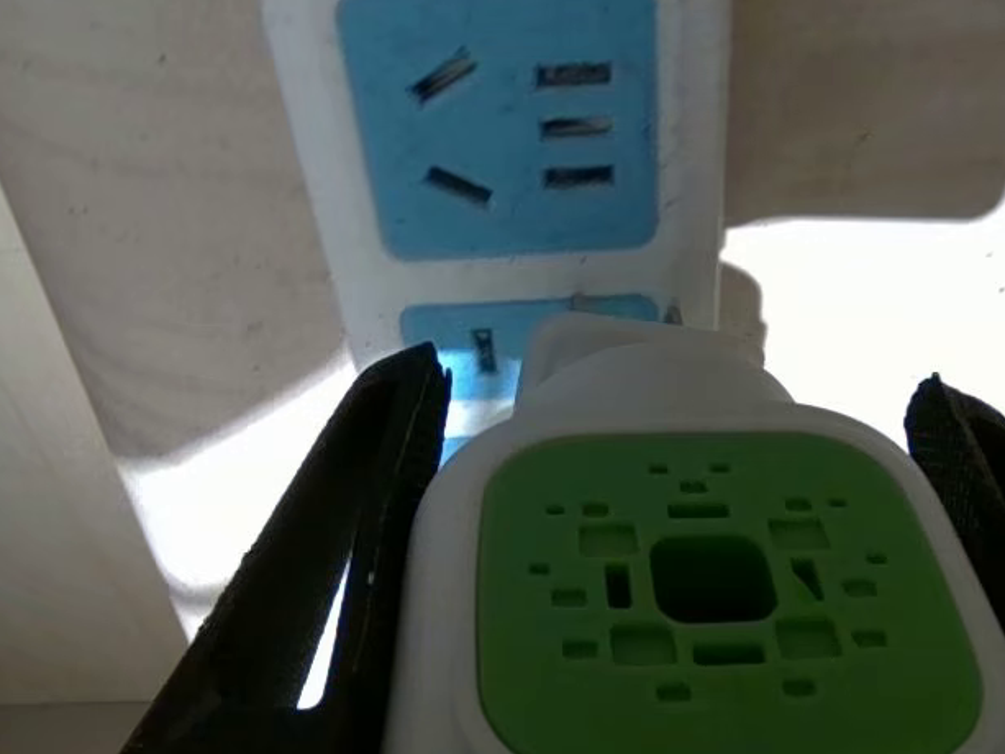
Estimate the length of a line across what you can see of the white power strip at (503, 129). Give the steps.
Real size ≈ 5.2 cm
Opposite edges: (291, 129), (723, 129)
Apparent size = 723 − 291 = 432 px
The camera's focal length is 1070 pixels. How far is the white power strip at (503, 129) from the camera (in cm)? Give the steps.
Depth = focal length × real size ÷ apparent size = 1070 × 5.2 ÷ 432 = 12.9 cm
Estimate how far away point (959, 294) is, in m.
0.185
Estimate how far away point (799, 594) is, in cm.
8.3
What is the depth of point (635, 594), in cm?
8.1
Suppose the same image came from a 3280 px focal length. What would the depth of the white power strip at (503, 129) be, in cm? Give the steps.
Depth = focal length × real size ÷ apparent size = 3280 × 5.2 ÷ 432 = 39.5 cm
